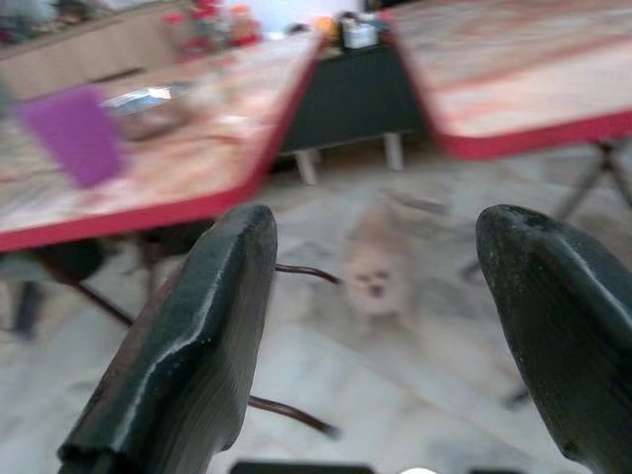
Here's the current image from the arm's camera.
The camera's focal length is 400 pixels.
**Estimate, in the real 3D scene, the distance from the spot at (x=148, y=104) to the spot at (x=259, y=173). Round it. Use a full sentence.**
distance from the spot at (x=148, y=104) to the spot at (x=259, y=173) is roughly 22cm

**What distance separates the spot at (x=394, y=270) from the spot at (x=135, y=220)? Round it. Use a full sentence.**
Measured point to point, the spot at (x=394, y=270) and the spot at (x=135, y=220) are 67cm apart.

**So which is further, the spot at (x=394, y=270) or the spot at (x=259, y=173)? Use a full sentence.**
Of the spot at (x=394, y=270) and the spot at (x=259, y=173), the one with the larger depth is the spot at (x=394, y=270).

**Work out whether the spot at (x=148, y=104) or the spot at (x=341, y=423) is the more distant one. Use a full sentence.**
In terms of distance to the camera, between the spot at (x=148, y=104) and the spot at (x=341, y=423) the larger belongs to the spot at (x=341, y=423).

